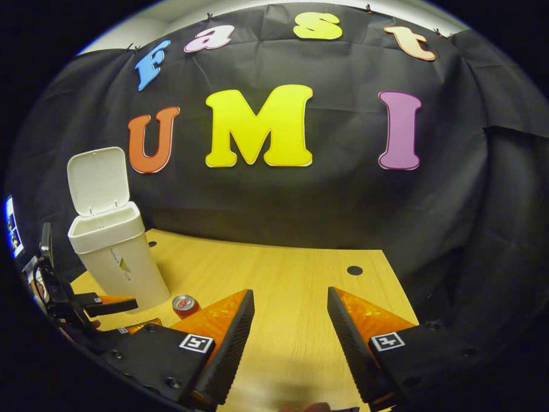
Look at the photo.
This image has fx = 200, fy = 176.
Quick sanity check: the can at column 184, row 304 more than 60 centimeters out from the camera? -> No.
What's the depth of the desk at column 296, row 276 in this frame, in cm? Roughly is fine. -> 56
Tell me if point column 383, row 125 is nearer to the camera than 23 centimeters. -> No.
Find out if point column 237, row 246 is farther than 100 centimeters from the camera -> No.
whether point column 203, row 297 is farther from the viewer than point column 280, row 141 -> No.
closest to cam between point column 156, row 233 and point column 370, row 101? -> point column 370, row 101
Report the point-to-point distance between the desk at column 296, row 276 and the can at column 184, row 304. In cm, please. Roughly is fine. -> 36
